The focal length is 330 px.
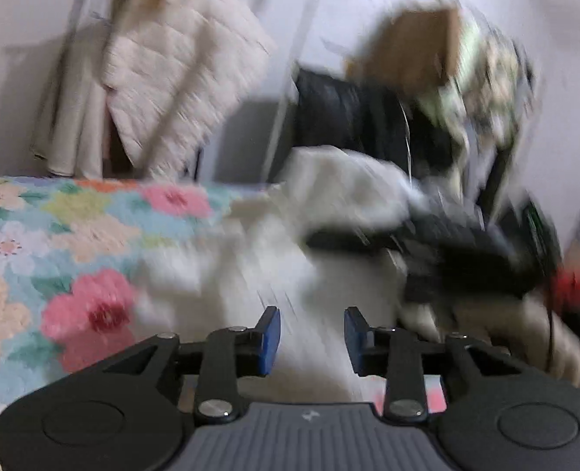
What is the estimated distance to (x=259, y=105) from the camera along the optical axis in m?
1.314

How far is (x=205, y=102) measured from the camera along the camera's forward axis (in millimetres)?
806

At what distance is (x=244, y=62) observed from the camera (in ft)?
2.696

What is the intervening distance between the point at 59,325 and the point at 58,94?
869mm

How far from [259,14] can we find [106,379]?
1433mm

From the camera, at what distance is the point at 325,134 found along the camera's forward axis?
3.826ft

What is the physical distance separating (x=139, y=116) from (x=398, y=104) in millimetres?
1052

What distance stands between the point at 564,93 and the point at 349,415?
11.909 feet

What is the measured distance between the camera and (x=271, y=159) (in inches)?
48.40

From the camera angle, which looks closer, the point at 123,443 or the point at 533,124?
the point at 123,443

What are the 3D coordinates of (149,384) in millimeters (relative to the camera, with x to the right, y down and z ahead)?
(-33, 34, 64)

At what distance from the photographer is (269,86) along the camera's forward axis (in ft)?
4.245

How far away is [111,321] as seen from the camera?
0.999ft

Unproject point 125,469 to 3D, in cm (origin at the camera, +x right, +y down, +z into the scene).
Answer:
(-3.0, 4.1, 4.0)

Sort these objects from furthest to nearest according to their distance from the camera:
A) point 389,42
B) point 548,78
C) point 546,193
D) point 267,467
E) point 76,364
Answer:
point 546,193 → point 548,78 → point 389,42 → point 76,364 → point 267,467

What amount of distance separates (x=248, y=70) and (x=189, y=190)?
39.8cm

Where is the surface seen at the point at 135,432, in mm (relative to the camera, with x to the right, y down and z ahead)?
(-31, 38, 50)

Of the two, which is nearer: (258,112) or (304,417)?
(304,417)

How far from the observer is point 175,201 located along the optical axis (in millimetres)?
630

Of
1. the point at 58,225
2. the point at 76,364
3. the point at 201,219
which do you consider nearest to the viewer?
the point at 76,364

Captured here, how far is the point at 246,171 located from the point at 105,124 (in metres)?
0.730

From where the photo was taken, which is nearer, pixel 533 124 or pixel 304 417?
pixel 304 417

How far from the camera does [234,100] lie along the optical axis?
0.848 meters
